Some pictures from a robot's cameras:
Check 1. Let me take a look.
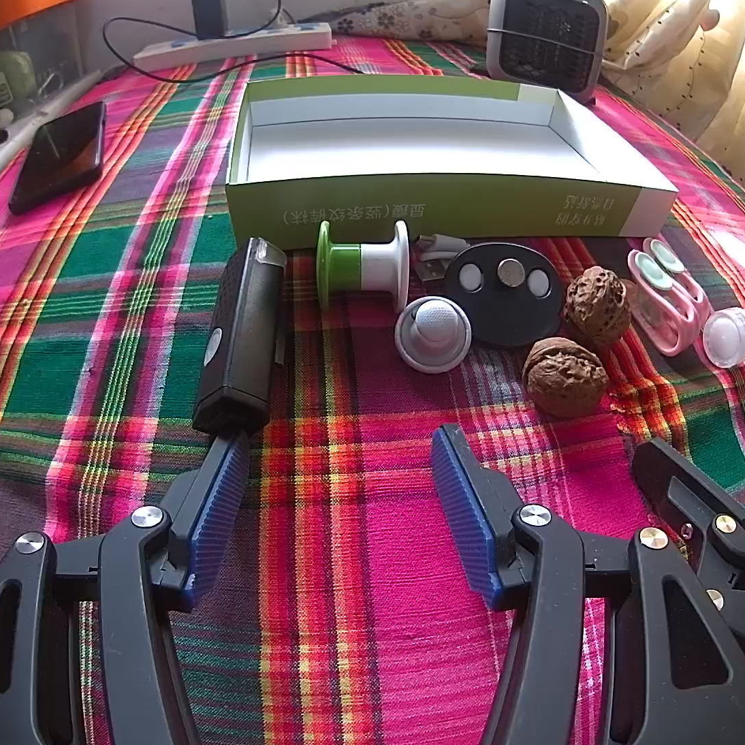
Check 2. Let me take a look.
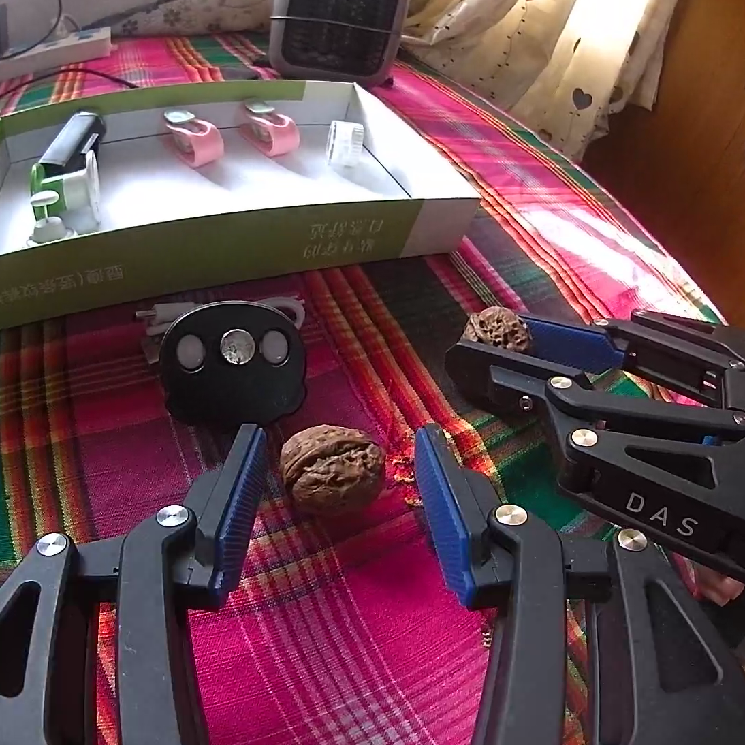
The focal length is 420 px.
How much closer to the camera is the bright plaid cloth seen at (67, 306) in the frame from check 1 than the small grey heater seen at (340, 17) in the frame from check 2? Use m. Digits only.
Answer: 0.131
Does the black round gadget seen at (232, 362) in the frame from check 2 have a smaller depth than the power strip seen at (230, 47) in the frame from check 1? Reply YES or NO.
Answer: YES
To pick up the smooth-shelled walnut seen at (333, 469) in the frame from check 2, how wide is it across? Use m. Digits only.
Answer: 0.029
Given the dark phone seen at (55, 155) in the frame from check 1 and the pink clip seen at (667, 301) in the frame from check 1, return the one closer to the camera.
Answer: pink clip
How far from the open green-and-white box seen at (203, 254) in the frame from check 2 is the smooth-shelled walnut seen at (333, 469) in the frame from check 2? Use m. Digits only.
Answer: 0.089
